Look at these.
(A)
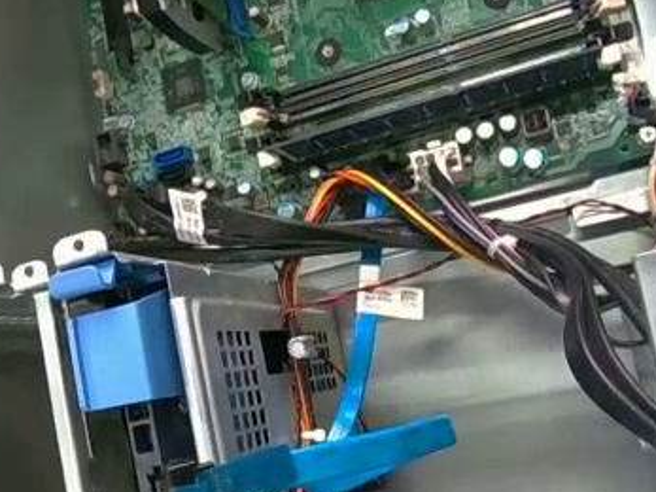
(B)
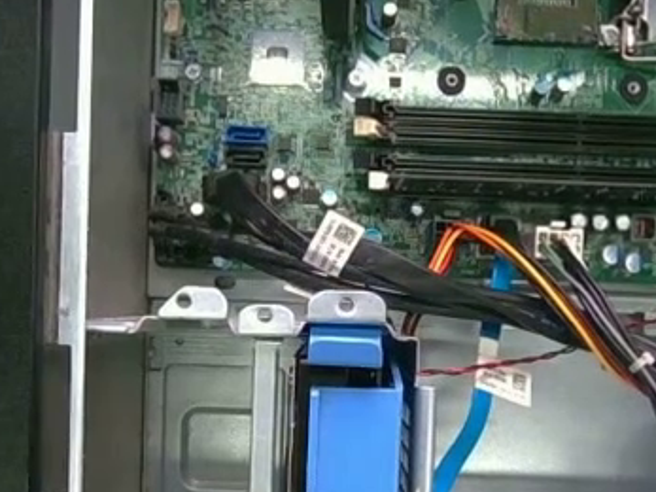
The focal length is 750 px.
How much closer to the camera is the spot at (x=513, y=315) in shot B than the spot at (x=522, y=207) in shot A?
0.060 m
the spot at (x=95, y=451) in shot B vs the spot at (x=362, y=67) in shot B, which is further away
the spot at (x=362, y=67) in shot B
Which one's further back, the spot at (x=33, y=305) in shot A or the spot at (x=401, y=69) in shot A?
the spot at (x=401, y=69) in shot A
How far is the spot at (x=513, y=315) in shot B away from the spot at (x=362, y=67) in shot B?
0.124 m
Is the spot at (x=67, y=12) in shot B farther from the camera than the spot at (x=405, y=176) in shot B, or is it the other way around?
the spot at (x=405, y=176) in shot B
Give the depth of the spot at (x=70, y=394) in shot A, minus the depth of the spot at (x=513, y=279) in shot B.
-0.065 m
